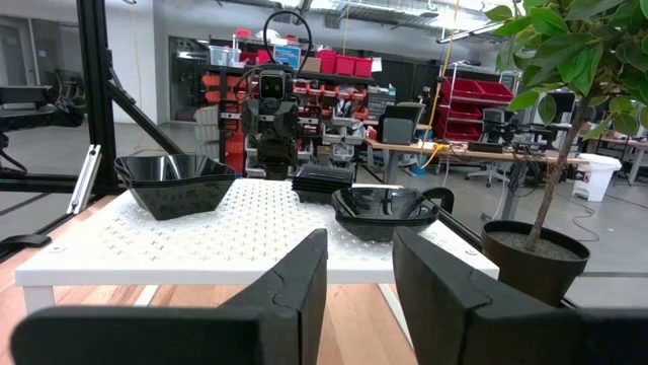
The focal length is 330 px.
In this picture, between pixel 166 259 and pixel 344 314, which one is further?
pixel 344 314

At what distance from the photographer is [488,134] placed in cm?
294.5

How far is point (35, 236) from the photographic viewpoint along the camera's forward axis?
0.476m

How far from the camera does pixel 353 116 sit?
2.203 meters

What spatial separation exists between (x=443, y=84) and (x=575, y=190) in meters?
1.866

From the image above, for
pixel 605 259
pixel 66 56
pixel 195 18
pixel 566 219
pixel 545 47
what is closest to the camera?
pixel 545 47

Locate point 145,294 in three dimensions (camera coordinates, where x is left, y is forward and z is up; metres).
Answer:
(0.214, 0.389, -0.132)

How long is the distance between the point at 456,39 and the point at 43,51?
484.7 centimetres

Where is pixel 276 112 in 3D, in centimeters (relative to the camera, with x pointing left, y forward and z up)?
(8.3, 57.4, 12.5)

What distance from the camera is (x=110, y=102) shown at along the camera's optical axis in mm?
622

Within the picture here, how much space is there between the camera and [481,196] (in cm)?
349.1

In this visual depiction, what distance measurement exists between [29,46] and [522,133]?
5.166 meters

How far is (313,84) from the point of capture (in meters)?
2.086

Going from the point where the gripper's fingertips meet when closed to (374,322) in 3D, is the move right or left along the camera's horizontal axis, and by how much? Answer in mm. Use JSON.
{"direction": "right", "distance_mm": 47}

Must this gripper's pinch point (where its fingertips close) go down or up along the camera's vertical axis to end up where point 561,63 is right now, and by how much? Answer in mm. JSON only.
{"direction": "up", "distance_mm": 130}

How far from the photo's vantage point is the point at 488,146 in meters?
2.375

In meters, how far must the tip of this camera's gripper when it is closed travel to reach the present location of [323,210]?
0.226

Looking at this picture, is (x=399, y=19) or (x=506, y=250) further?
(x=399, y=19)

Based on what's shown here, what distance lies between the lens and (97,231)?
0.774 ft

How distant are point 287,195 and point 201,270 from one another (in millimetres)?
176

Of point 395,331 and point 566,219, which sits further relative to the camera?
point 566,219

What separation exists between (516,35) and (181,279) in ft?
1.268

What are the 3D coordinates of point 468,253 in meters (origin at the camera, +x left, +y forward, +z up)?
(-0.117, 0.266, -0.057)

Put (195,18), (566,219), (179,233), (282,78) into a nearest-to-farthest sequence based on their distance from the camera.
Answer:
(179,233) → (282,78) → (566,219) → (195,18)

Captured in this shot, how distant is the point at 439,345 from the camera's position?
0.072 m

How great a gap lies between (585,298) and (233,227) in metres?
2.437

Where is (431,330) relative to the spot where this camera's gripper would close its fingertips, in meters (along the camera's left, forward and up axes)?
(-0.014, -0.034, -0.015)
